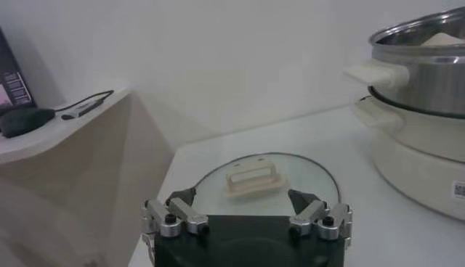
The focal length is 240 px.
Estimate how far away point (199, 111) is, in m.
0.671
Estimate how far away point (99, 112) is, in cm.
49.6
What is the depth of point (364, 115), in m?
0.333
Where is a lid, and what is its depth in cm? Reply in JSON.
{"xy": [244, 187], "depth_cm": 40.9}
